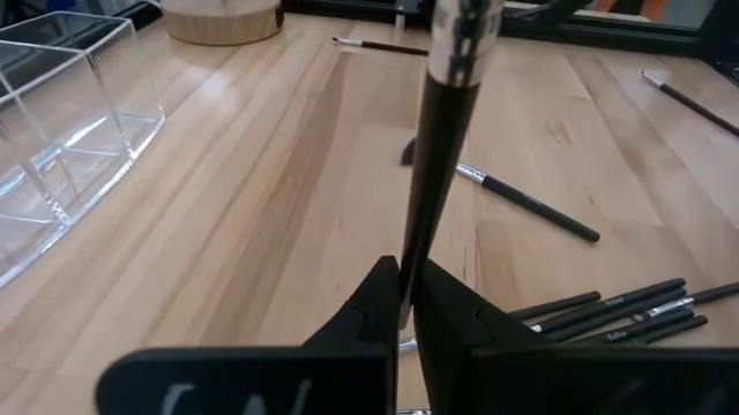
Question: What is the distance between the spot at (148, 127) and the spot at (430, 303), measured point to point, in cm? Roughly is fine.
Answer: 30 centimetres

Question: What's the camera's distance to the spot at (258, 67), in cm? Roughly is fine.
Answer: 39 centimetres

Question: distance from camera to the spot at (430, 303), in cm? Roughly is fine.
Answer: 8 centimetres

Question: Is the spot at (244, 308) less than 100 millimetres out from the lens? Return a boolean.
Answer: false

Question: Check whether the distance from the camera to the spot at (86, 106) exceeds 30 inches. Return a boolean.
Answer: false

